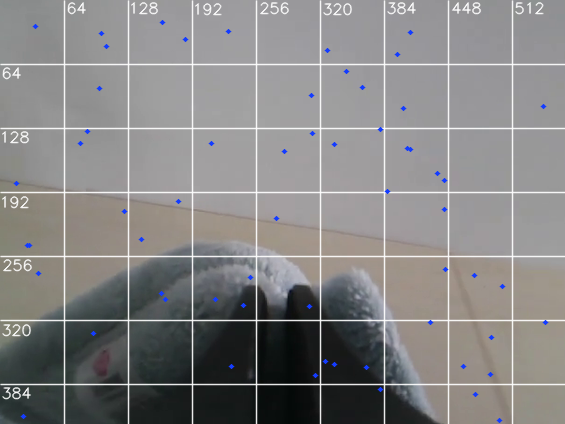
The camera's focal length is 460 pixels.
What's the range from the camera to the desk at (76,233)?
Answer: Around 0.623 m.
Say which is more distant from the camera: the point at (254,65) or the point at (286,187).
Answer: It would be the point at (286,187).
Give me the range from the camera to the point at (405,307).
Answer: About 0.637 m from the camera.
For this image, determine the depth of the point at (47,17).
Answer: That's 0.526 m.
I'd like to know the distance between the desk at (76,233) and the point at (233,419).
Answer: Best guess: 0.621 m.
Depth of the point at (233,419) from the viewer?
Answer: About 0.063 m.
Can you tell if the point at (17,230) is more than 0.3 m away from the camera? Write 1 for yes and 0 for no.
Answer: 1
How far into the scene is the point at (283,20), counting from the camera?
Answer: The point at (283,20) sits about 0.519 m away.
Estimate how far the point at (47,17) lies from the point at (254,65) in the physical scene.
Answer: It's about 0.243 m.
